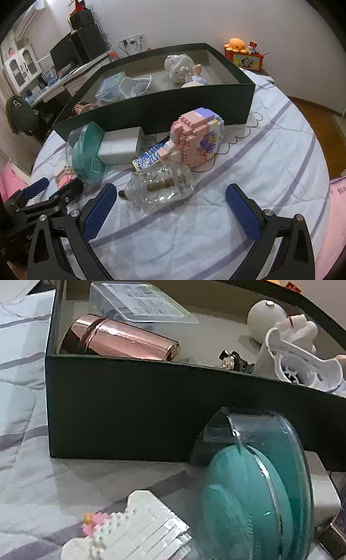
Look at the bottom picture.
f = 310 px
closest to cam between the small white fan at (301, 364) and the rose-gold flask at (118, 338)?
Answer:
the rose-gold flask
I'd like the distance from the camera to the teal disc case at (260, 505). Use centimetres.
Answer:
10.2 cm
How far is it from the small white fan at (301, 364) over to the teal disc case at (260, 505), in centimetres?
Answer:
13.1 cm
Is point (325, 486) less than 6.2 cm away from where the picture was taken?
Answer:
no
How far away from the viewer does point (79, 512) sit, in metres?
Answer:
0.118 m
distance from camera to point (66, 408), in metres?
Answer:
0.119 m
